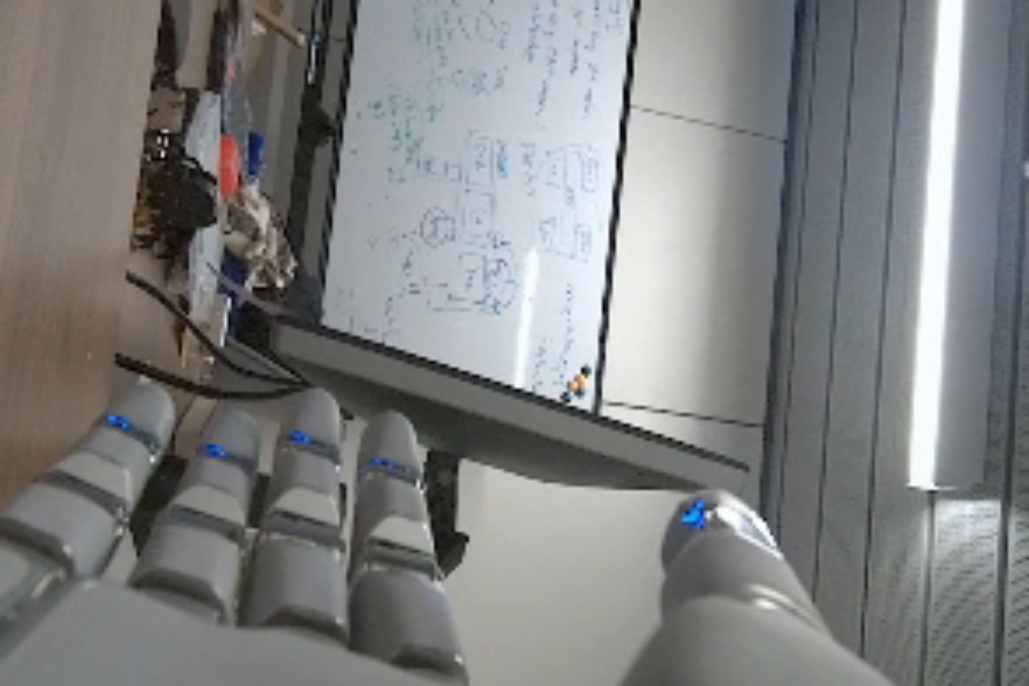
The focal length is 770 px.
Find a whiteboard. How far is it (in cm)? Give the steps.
Pixel: (474, 145)
Edge pixels: (342, 145), (617, 174)
Apparent span = sqrt((617 - 342)**2 + (174 - 145)**2) = 277 px
Real span ~ 74.5 cm
Distance = focal length * real span / apparent span = 770 * 74.5 / 277 = 207.1 cm
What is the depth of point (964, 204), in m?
1.66
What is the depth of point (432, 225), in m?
2.02
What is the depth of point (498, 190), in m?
2.06
